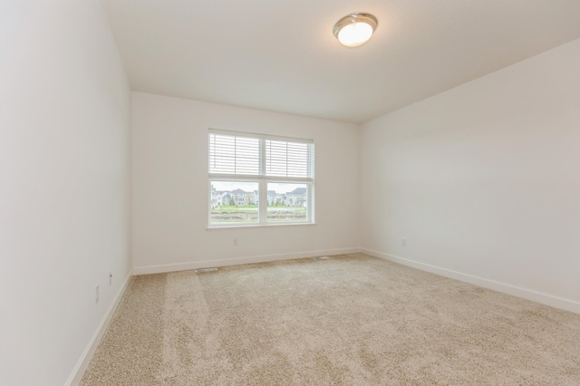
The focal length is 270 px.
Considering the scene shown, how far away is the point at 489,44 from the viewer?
2.54m

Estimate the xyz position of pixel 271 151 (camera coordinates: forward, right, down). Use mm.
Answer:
(4555, -317, -704)

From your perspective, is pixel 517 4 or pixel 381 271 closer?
pixel 517 4

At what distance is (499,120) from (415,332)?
257 centimetres

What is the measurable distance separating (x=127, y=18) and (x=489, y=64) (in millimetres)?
3585

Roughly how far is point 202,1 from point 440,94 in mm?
3229

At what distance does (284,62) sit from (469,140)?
248 cm

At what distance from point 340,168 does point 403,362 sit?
3.70 m

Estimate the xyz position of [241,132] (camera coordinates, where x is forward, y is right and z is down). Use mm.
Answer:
(4285, -779, -968)

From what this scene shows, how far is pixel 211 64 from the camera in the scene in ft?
9.55

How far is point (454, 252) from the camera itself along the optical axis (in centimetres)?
350

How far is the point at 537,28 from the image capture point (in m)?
2.30

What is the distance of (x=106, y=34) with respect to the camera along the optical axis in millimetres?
2174

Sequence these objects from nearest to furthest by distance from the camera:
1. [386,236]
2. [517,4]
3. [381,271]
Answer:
[517,4]
[381,271]
[386,236]

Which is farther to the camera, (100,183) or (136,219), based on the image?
(136,219)

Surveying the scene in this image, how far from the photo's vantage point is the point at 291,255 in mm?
4578

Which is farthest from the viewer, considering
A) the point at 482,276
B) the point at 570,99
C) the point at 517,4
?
the point at 482,276

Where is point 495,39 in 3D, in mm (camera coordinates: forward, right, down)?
(2447, 1883, -1409)

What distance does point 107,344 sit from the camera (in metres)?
1.89

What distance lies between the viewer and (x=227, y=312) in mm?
2451

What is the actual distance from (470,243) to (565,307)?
98 centimetres

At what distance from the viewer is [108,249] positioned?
2.27 m

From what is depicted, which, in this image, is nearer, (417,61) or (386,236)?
(417,61)
